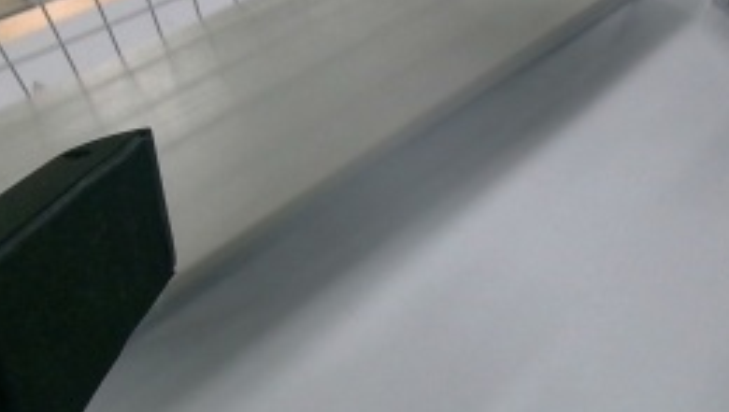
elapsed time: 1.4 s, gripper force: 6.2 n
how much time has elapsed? the elapsed time is 1.4 s.
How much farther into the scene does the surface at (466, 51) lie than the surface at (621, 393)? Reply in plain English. It's 11.2 cm farther away.
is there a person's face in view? no, there's no face in view
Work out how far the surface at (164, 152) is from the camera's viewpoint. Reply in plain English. The depth is 29.5 cm.
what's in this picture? a dark, blocky object sticks in from the left over a plain pale grey surface, with a beige strip and some thin wires or bars toward the top left.
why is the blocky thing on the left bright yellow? it isn't yellow, it's very dark, almost black
